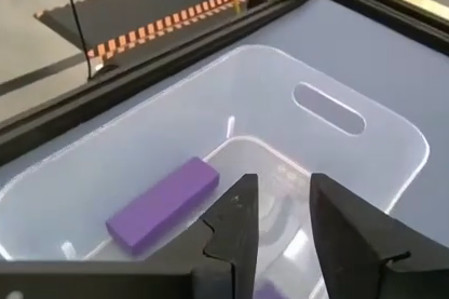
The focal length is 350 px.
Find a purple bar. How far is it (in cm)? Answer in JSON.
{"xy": [163, 204], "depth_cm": 21.4}
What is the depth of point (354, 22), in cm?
46.9
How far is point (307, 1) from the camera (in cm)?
48.3
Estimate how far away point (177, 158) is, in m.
0.250
